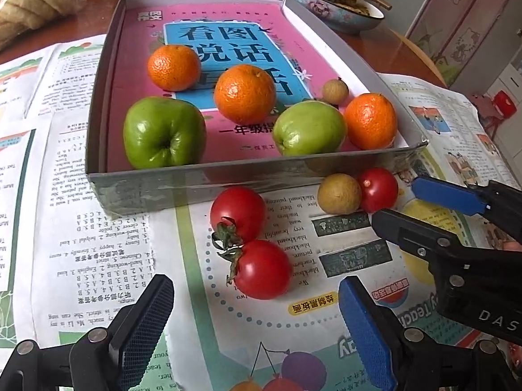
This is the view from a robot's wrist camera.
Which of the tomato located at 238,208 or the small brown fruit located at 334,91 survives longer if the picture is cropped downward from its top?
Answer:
The tomato
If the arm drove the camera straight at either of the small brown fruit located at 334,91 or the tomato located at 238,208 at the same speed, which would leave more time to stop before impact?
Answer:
The small brown fruit
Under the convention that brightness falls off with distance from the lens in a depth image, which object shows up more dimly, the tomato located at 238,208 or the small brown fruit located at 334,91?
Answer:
The small brown fruit
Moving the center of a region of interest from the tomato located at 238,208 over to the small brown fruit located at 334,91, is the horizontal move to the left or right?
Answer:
Right
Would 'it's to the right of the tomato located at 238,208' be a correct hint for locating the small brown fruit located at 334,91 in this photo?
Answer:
Yes
